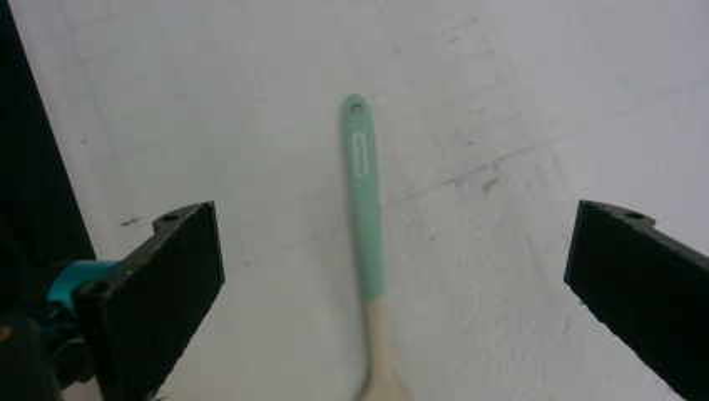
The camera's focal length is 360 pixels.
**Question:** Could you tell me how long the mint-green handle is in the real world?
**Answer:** Around 11 cm

